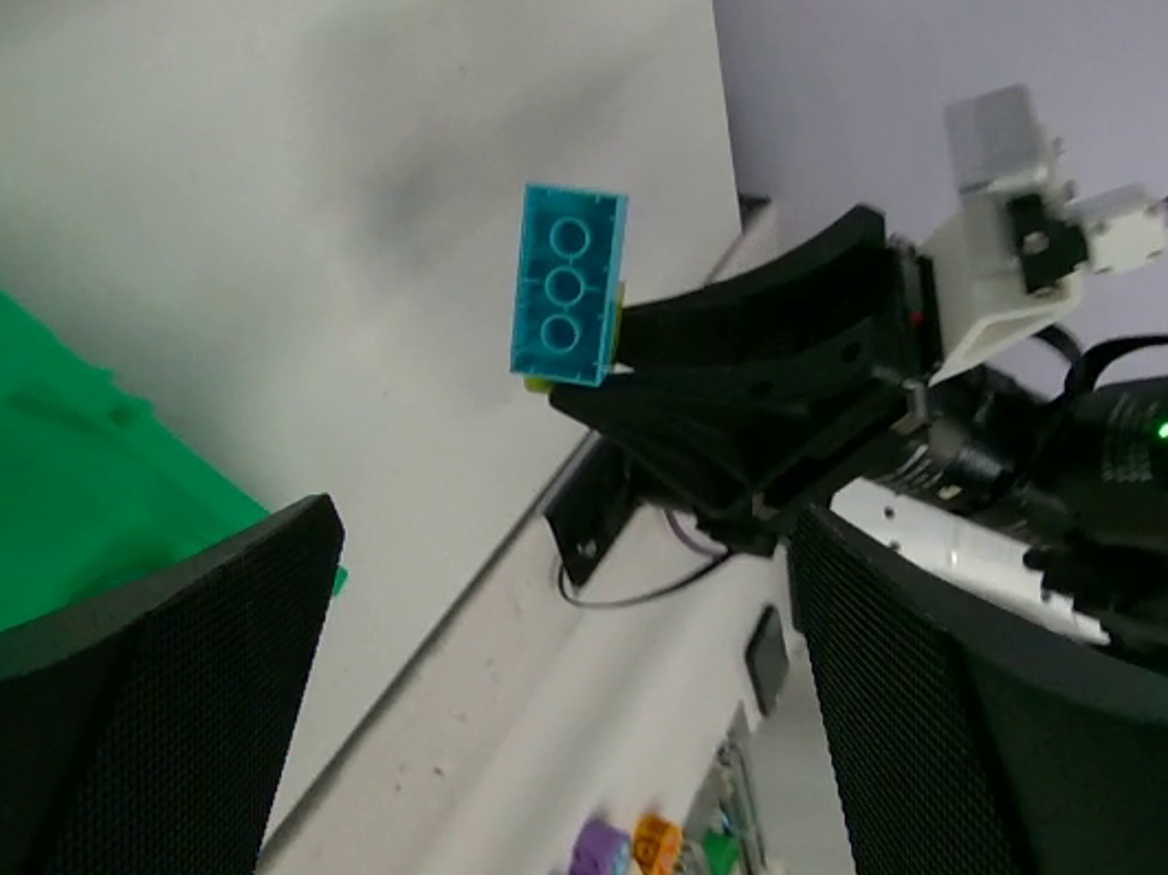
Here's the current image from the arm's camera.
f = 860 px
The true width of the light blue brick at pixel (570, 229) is 3 cm.
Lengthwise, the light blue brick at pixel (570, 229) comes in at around 6 cm.
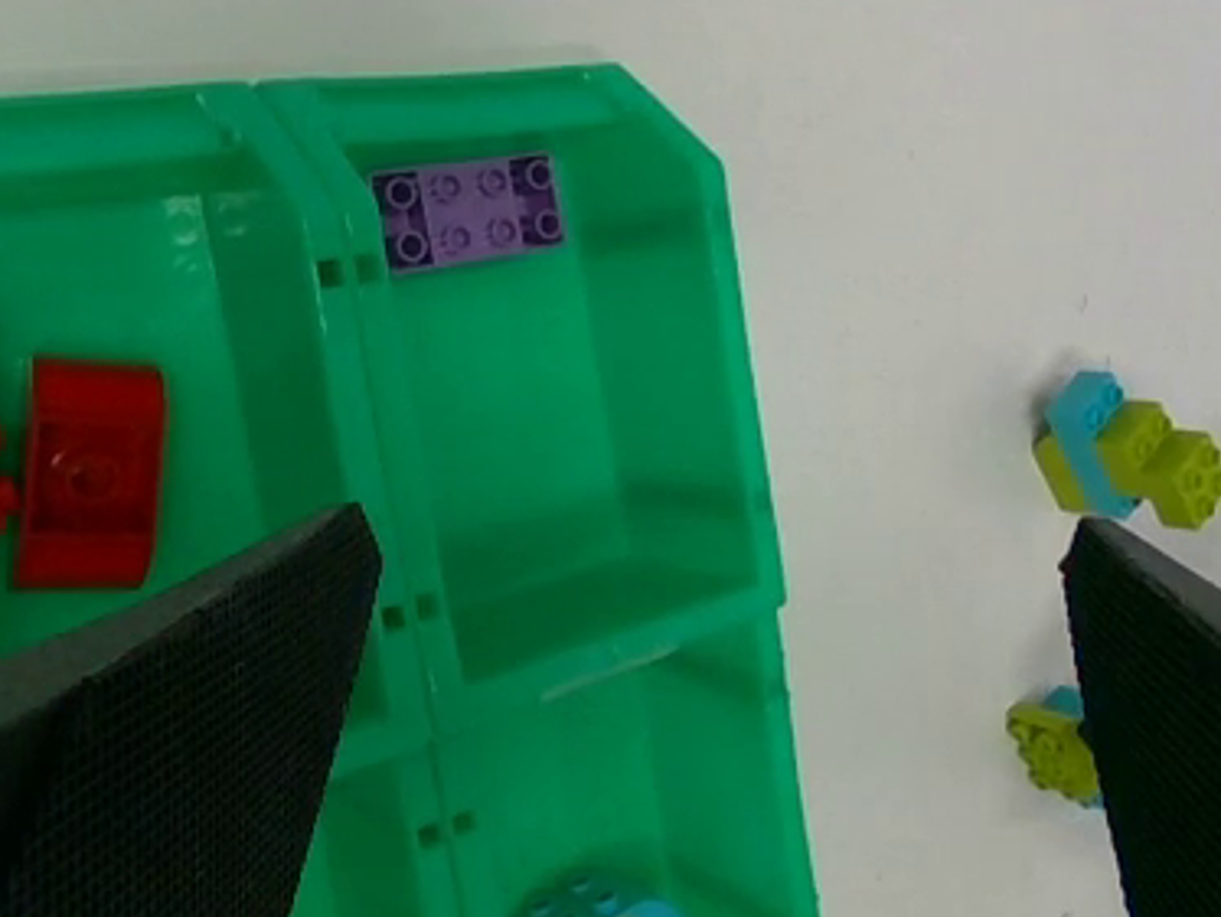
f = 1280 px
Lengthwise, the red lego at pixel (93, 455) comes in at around 6 cm.
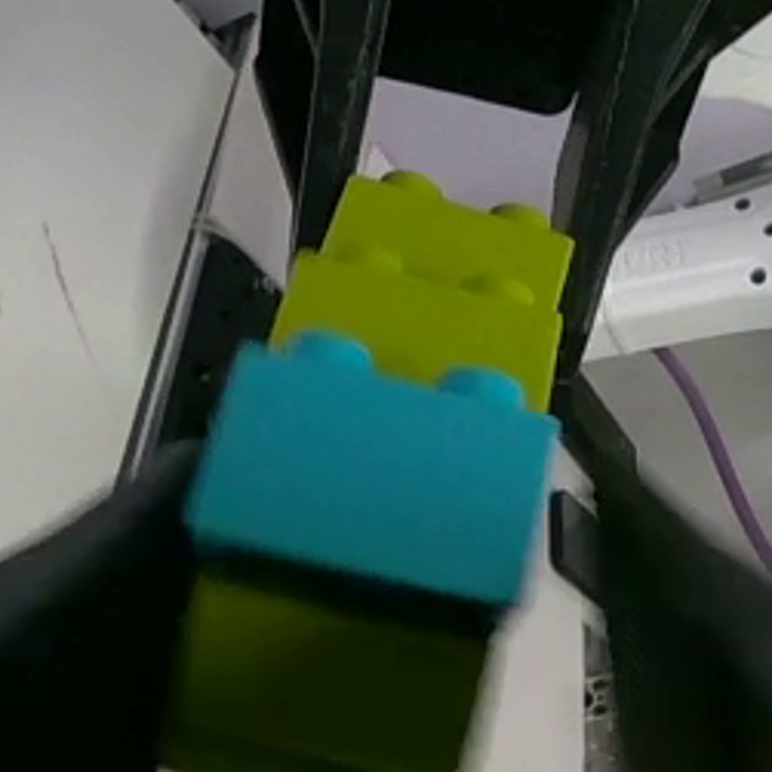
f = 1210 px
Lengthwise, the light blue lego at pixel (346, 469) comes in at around 3 cm.
